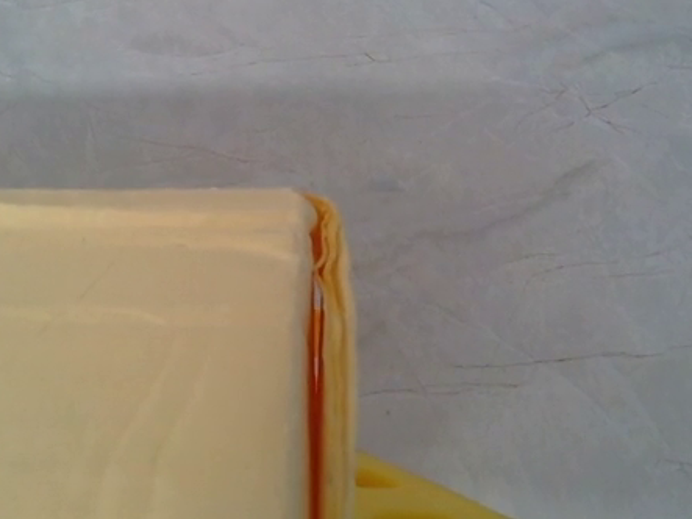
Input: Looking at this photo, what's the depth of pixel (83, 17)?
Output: 27.0 centimeters.
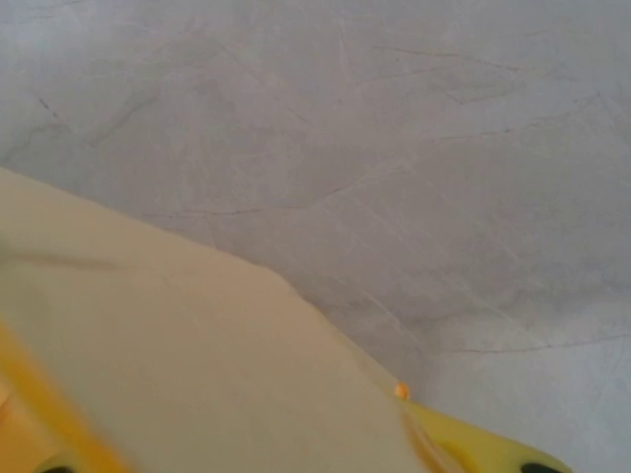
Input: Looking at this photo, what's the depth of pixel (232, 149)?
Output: 22.2 centimeters.
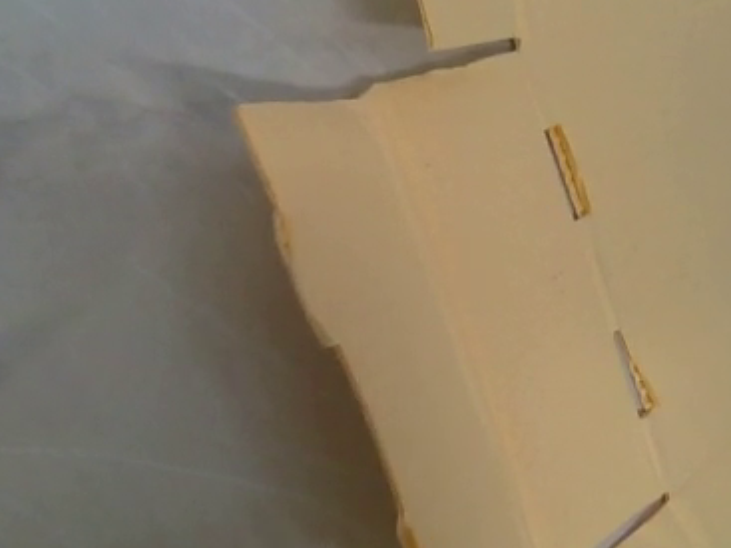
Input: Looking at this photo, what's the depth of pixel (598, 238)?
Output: 17.6 centimeters.
